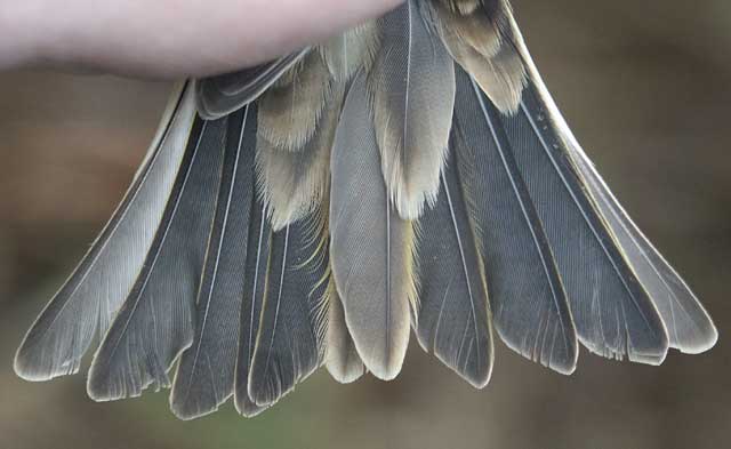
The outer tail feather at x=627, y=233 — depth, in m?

Approximately 0.268 m.

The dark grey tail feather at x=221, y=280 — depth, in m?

Approximately 0.271 m.

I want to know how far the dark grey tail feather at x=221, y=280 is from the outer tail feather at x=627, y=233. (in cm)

My estimate is 6.1 cm.

